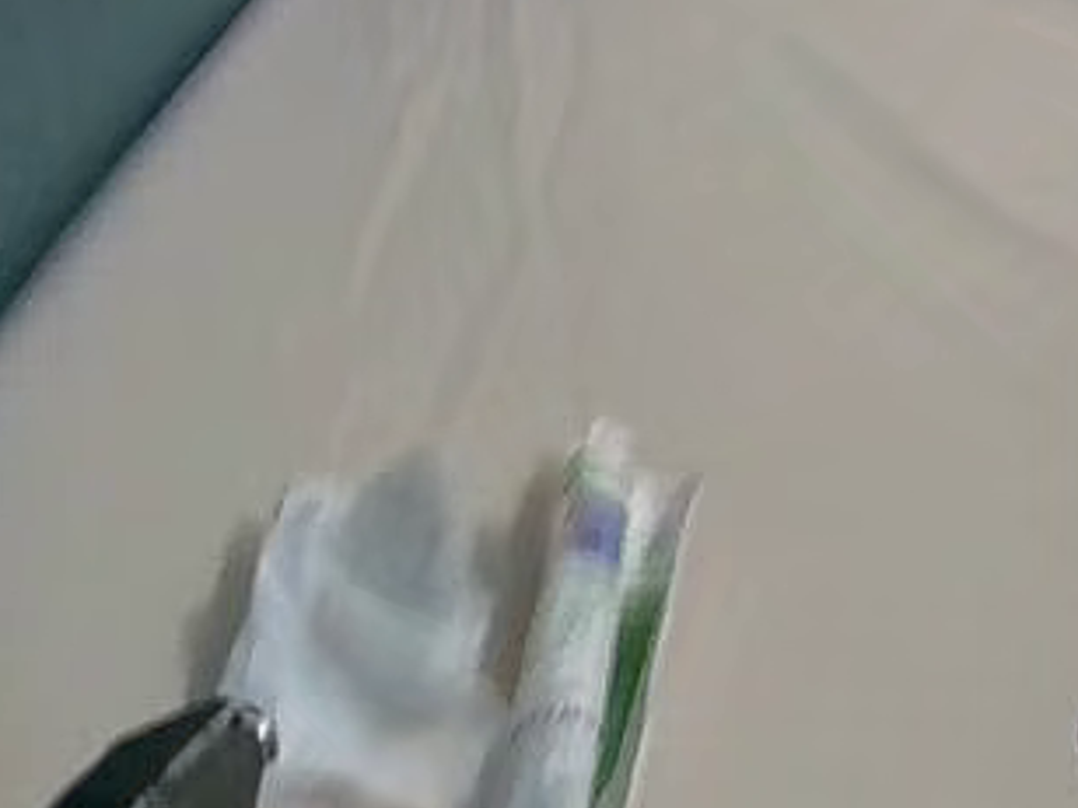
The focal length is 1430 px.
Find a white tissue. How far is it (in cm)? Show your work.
Position in the image: (372, 613)
Edges: (248, 605), (483, 644)
Span in the image = sqrt((483 - 248)^2 + (644 - 605)^2) = 238 px
Real span: about 5.0 cm
Distance = focal length * real span / span in the image = 1430 * 5.0 / 238 = 30.0 cm
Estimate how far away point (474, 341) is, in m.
0.427
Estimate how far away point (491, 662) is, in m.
0.302
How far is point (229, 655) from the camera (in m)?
0.294
